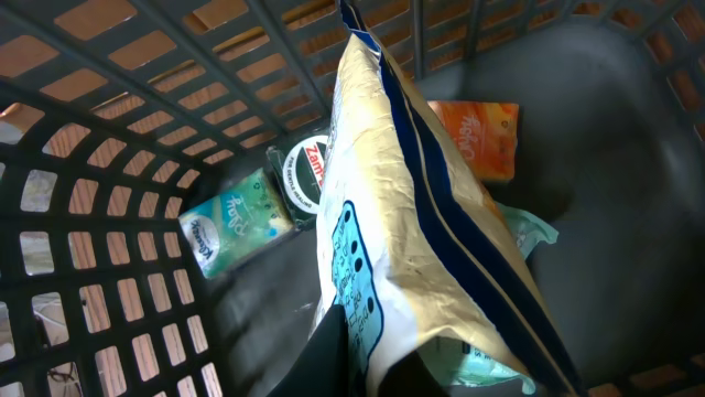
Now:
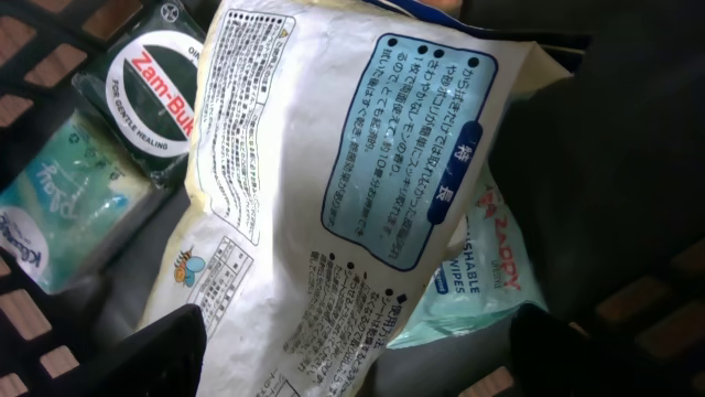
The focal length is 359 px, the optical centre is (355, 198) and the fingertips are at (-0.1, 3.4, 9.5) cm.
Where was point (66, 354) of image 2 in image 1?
[198, 321]
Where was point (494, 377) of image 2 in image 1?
out of view
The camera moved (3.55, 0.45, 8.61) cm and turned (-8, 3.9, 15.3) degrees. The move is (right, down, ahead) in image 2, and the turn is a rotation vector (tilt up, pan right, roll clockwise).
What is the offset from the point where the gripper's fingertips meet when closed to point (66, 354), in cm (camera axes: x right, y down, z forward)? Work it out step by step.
Match in image 1: (198, 321)
Lens distortion: small
With the camera's turn undone = (198, 321) rotated by (8, -3.9, -15.3) degrees = (207, 309)
Parallax in x = 207 - 66 = 141 px
Pixels from centre = 207 - 355 = -148 px
Depth = (focal length * move right - pixels from centre * move ahead) / parallax = (359 * 3.55 - (-148) * 8.61) / 141 = (1274.45 - (-1274.28)) / 141 = 2548.73 / 141 = 18.1 cm
Right of the camera ~ -14.8 cm
Down from the camera ~ 7.9 cm
Offset = (right, down, depth) - fingertips = (-14.8, 7.9, 18.1) - (-0.1, 3.4, 9.5) = (-14.7, 4.5, 8.6) cm
Would closing now pinch that exact spot? no
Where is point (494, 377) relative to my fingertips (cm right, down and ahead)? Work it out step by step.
Match in image 1: out of view, so can't triangulate
Estimated depth ~ 15.5 cm
Right of the camera = (x - centre x) * depth / focal length = (494 - 355) * 15.5 / 359 = 6.0 cm
Down from the camera = (y - centre y) * depth / focal length = (377 - 198) * 15.5 / 359 = 7.7 cm
Offset = (right, down, depth) - fingertips = (6.0, 7.7, 15.5) - (-0.1, 3.4, 9.5) = (6.1, 4.3, 6.0) cm
Would closing now pinch that exact spot? no
